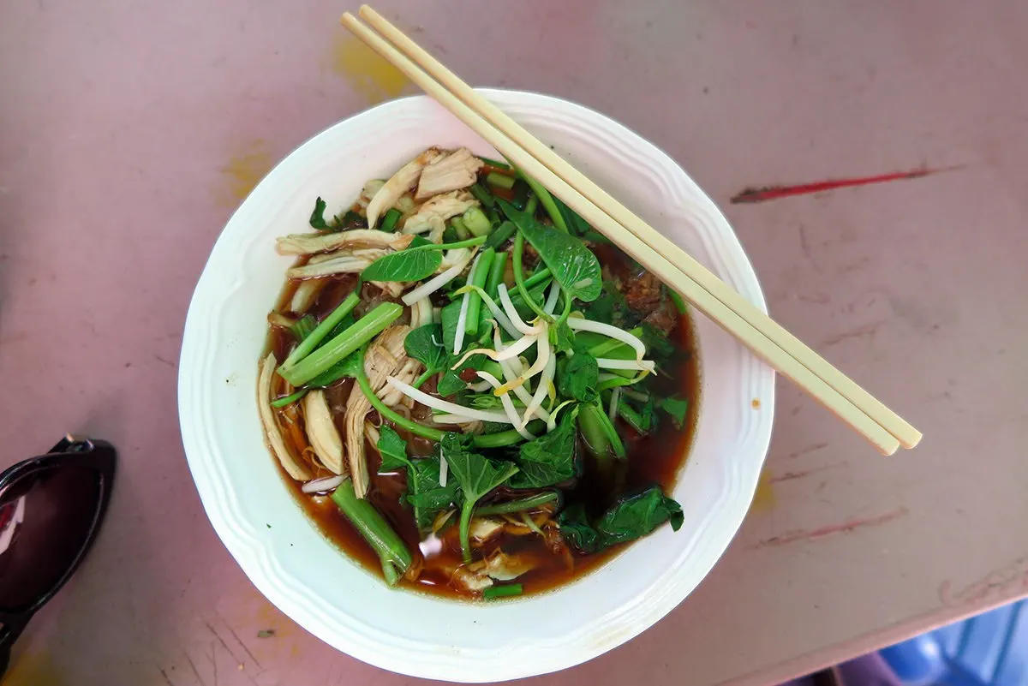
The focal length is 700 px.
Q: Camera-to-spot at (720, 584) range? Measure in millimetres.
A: ~272 millimetres
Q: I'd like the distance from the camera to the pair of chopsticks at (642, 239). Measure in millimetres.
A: ~223 millimetres
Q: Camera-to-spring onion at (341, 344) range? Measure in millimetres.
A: ~242 millimetres
